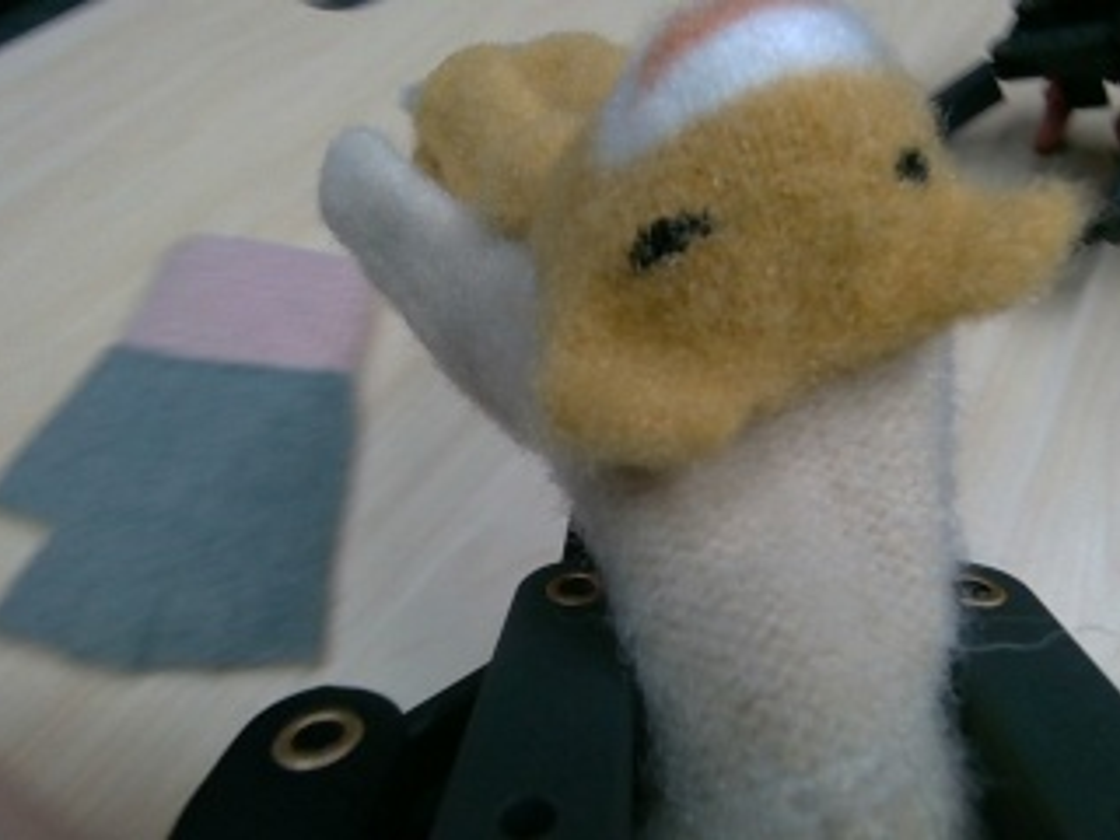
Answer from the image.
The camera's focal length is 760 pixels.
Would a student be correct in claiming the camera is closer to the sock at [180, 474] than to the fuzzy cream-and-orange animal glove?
no
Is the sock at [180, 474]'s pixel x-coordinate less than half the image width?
yes
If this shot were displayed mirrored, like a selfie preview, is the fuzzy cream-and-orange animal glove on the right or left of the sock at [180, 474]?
left
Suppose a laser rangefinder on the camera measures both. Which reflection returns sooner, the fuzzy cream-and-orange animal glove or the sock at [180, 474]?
the fuzzy cream-and-orange animal glove
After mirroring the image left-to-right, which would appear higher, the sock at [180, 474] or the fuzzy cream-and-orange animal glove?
the fuzzy cream-and-orange animal glove
